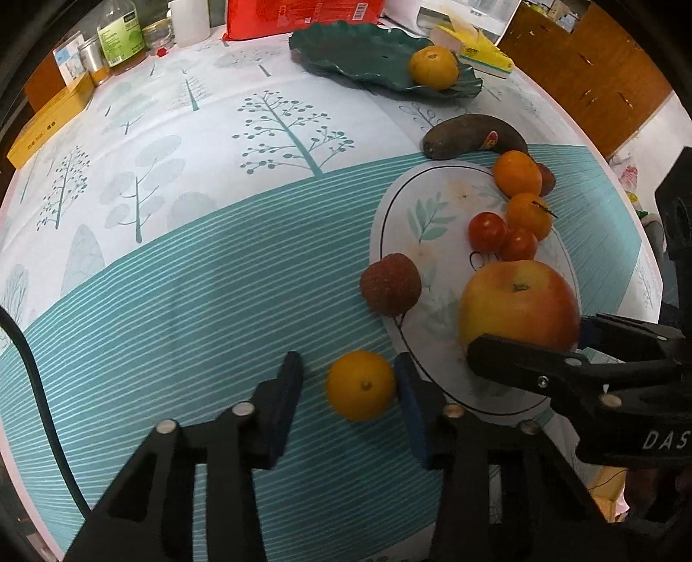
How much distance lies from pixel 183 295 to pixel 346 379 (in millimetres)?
100

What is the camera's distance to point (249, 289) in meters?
0.135

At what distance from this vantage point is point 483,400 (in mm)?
135

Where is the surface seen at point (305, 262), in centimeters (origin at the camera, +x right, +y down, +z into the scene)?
(-2.1, -1.7, 14.4)

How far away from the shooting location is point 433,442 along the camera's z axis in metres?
0.068

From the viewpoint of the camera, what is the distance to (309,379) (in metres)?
0.126

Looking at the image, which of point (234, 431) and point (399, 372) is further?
point (399, 372)

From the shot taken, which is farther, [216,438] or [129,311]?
[129,311]

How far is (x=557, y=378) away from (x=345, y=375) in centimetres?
7.9

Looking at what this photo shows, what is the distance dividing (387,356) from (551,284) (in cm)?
9.1

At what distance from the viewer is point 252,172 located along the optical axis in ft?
0.517

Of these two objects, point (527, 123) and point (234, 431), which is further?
point (527, 123)

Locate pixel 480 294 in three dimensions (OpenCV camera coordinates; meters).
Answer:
(0.063, 0.000, 0.112)

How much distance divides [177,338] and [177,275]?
37 millimetres

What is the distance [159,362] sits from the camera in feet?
0.378

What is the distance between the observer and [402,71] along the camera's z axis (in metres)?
0.224

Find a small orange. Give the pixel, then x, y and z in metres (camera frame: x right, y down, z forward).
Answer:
(361, 385), at (0.006, 0.035, 0.095)

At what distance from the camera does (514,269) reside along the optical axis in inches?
4.22
